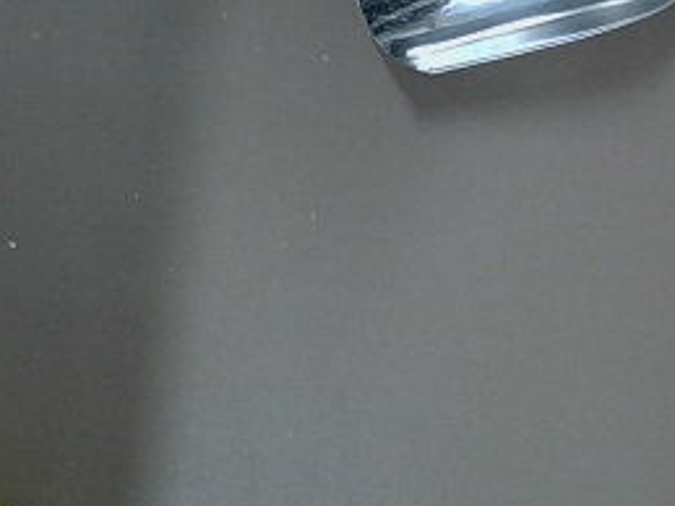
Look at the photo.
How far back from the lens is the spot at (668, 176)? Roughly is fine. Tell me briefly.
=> The camera is 485 millimetres from the spot at (668, 176).
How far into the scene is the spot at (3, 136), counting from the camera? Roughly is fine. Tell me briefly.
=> The camera is 483 millimetres from the spot at (3, 136).
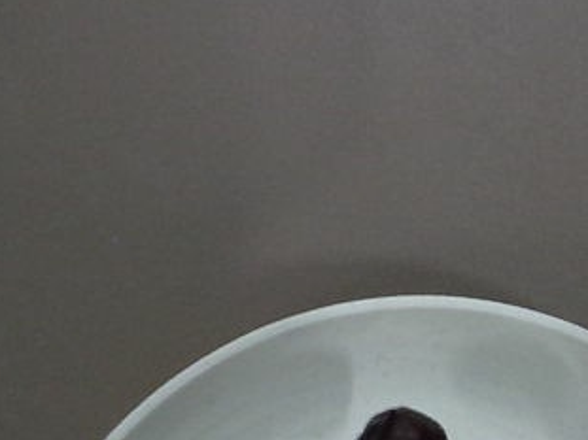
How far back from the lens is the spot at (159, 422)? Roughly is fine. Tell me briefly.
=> The camera is 203 millimetres from the spot at (159, 422).
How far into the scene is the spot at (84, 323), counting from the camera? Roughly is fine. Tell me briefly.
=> The camera is 230 millimetres from the spot at (84, 323).
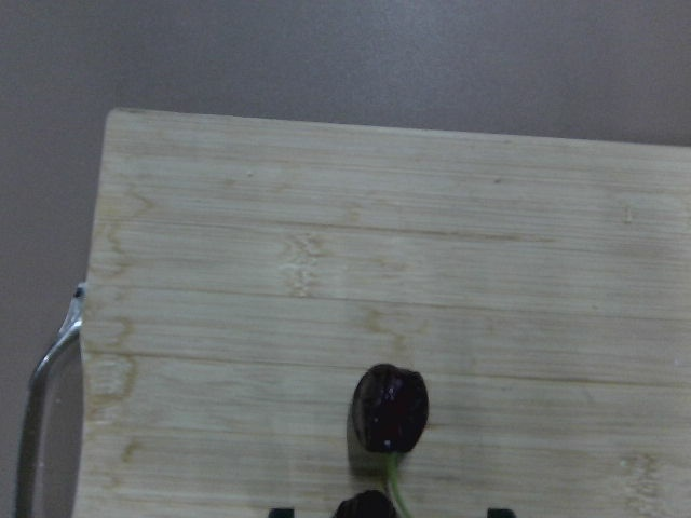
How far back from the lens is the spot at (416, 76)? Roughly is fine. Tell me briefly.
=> The camera is 199 millimetres from the spot at (416, 76).
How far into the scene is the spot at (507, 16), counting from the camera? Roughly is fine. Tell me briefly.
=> The camera is 204 millimetres from the spot at (507, 16).
